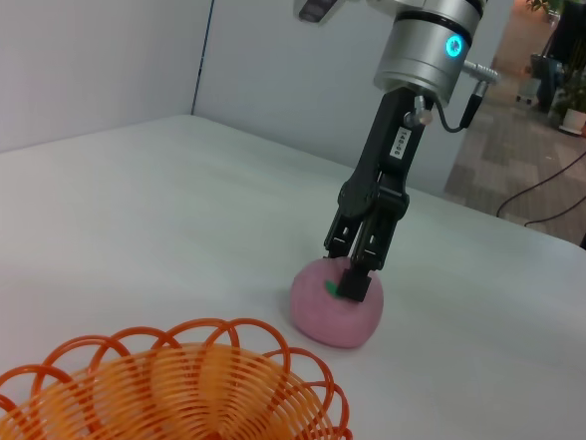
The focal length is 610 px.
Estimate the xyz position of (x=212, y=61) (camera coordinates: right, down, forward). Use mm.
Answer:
(-107, -213, 815)

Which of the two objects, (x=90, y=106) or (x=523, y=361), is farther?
(x=90, y=106)

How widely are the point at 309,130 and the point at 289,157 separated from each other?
2.26 inches

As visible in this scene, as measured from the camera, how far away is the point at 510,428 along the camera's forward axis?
36.0 centimetres

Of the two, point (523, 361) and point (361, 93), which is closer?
point (523, 361)

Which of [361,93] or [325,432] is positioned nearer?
[325,432]

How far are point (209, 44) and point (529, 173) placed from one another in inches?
99.66

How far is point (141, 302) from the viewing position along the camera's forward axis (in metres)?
0.391

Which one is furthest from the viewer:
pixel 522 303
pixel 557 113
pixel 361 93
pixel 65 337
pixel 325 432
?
pixel 557 113

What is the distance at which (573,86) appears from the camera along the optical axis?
393.7 cm

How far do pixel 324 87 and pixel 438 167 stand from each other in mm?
179

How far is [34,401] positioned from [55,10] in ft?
1.379

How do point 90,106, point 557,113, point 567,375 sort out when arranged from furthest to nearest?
1. point 557,113
2. point 90,106
3. point 567,375

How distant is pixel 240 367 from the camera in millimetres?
300

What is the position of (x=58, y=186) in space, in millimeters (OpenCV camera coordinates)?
(-202, -29, 528)

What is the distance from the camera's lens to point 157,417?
0.273m

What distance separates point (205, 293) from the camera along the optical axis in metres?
0.419

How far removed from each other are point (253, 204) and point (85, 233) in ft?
0.597

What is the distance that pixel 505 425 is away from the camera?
1.185ft

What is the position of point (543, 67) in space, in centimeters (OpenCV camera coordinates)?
(166.8, -101.7, 406.9)

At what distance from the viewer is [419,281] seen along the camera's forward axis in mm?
519

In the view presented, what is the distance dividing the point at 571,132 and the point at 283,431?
4.210 m

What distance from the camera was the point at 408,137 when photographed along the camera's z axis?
0.369m
